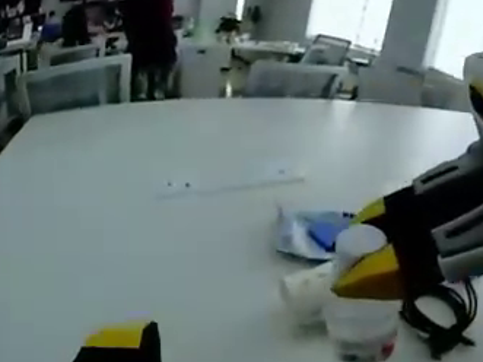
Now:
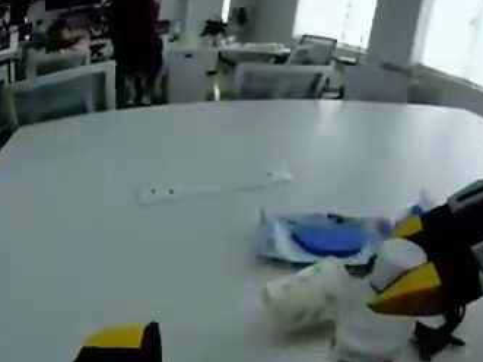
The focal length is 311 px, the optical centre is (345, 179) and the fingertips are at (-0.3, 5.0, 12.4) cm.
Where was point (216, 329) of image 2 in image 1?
[231, 323]
